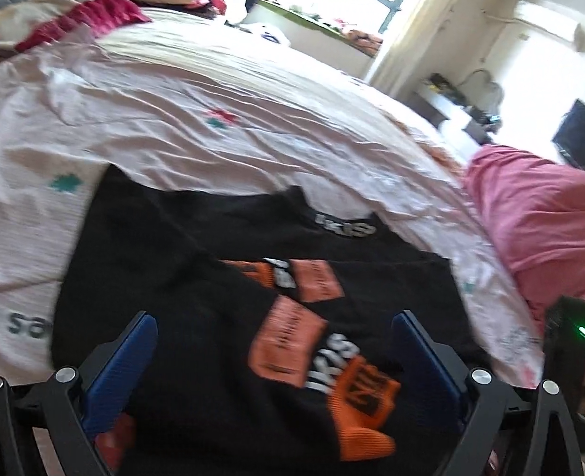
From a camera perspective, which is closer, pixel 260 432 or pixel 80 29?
pixel 260 432

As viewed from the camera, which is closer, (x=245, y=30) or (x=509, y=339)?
(x=509, y=339)

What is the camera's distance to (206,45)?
77.5 centimetres

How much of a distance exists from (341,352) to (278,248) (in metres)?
0.123

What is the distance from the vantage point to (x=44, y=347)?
126 mm

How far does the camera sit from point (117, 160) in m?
0.268

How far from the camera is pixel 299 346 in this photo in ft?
0.649

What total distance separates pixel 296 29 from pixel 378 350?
2.834 meters

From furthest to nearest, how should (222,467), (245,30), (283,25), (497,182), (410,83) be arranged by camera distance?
1. (410,83)
2. (283,25)
3. (245,30)
4. (497,182)
5. (222,467)

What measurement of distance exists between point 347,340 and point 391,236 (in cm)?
22.6

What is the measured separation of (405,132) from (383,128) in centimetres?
22.2

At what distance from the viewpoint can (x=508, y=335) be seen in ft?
1.307

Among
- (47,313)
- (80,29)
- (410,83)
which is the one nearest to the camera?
(47,313)

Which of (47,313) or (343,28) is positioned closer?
(47,313)

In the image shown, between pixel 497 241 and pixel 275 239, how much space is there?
66.2 cm

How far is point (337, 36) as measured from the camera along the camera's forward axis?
7.571 feet

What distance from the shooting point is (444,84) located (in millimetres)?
2569

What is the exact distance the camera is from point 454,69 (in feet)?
8.361

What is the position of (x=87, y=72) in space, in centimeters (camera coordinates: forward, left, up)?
(35.9, 36.1, 29.9)

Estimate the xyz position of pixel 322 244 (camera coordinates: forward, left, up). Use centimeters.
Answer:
(32.9, -3.4, -0.8)

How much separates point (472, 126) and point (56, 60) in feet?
9.162

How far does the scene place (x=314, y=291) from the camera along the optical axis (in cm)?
27.2

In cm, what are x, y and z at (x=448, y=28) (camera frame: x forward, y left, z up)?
(216.4, -171.7, 220.2)
